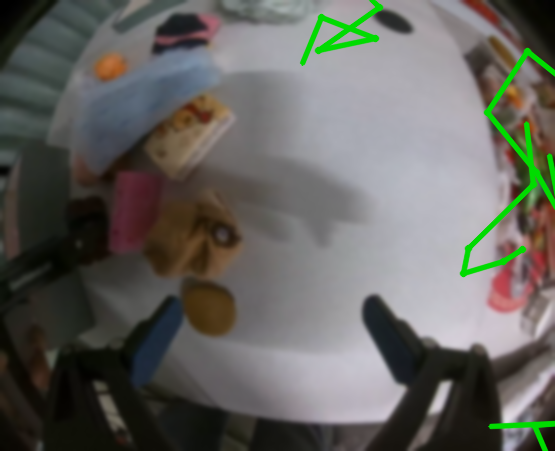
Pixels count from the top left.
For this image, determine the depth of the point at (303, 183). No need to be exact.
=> about 15 cm
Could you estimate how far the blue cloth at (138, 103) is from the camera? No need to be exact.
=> about 11 cm
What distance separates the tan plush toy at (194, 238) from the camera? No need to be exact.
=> about 12 cm
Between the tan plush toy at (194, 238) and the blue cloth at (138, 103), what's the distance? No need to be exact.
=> about 11 cm
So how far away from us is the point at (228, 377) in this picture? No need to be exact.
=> about 17 cm
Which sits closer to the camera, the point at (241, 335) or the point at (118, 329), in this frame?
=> the point at (241, 335)
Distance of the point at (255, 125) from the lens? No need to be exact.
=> about 15 cm
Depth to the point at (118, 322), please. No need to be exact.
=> about 20 cm
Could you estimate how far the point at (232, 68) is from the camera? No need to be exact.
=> about 15 cm
